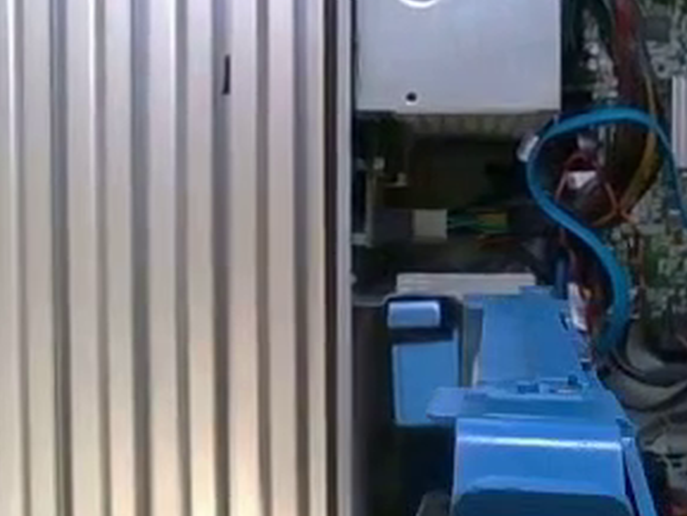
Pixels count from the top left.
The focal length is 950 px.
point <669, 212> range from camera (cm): 41.4
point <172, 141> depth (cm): 46.1
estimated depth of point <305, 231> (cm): 45.7
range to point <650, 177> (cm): 36.0
